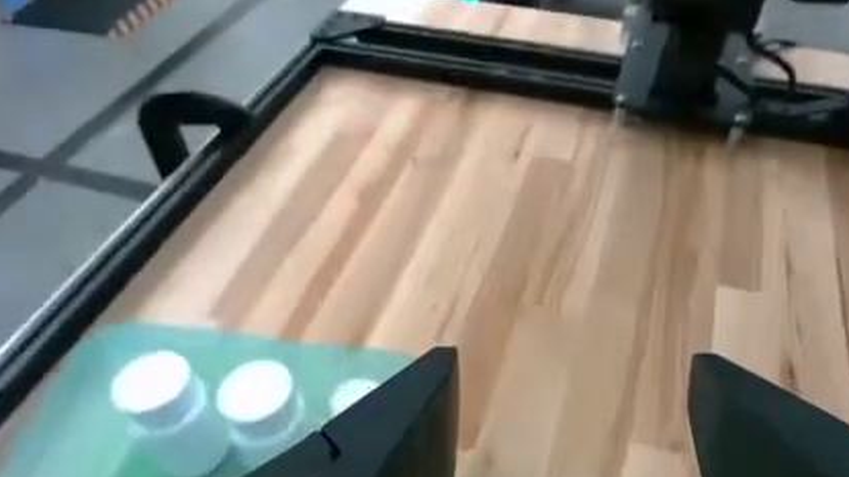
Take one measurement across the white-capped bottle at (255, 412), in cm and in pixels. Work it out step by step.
Physical size ≈ 3.5 cm
Edges: (229, 424), (298, 394)
Apparent size = √((298 - 229)² + (424 - 394)²) = 75 px
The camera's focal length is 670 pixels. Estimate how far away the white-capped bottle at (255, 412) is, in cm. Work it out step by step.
Depth = focal length × physical size / apparent size = 670 × 3.5 / 75 = 31.3 cm
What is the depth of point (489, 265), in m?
0.499
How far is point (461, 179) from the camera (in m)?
0.567
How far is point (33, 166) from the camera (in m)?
1.917
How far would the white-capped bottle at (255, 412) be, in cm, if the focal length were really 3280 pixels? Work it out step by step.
Depth = focal length × physical size / apparent size = 3280 × 3.5 / 75 = 153.1 cm
